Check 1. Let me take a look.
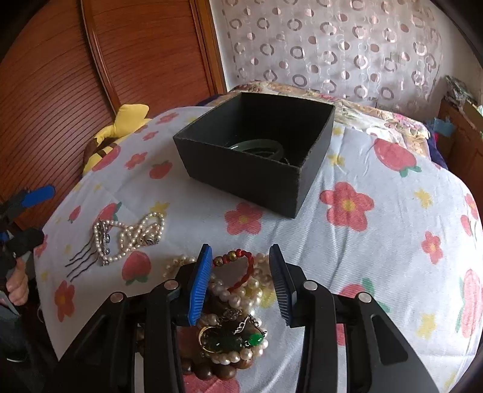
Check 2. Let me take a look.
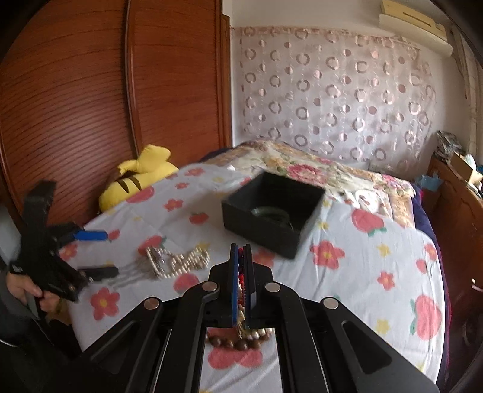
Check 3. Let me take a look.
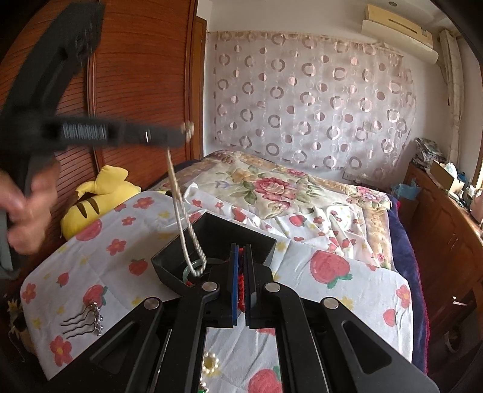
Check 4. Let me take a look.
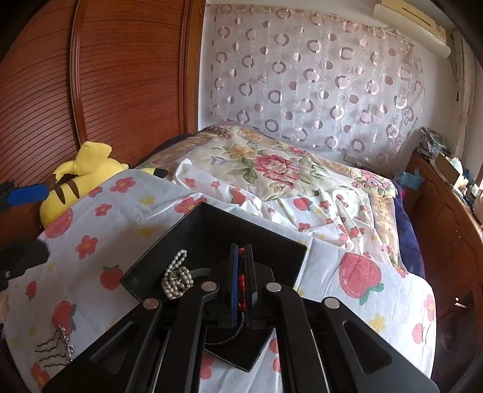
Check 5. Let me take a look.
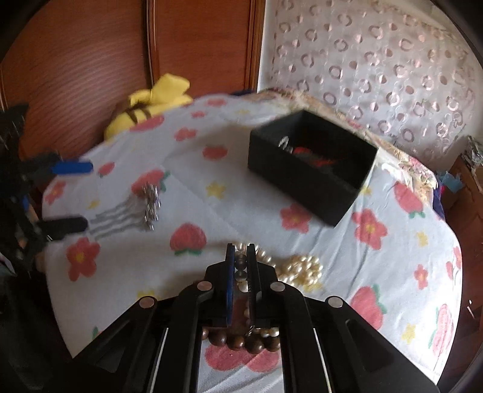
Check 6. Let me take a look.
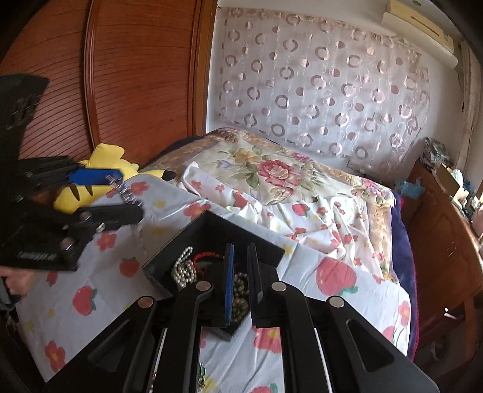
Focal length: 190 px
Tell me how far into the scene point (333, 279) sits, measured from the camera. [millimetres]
252 mm
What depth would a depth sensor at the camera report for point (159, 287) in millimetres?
187 mm
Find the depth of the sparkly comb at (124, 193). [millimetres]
141 mm
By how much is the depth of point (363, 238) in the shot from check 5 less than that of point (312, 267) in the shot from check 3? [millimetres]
111 mm
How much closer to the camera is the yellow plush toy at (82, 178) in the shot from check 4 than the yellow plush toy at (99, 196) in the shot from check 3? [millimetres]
122 mm
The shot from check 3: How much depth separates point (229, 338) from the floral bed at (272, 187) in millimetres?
891 mm
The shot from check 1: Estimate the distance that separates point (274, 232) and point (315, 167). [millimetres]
68 mm
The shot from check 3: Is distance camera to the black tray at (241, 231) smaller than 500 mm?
yep
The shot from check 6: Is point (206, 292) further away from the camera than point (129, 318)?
yep
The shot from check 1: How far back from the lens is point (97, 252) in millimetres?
159 mm
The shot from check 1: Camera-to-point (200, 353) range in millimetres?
94 mm
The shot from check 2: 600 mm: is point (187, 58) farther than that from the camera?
yep
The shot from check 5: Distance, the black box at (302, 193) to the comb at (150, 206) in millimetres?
156 mm
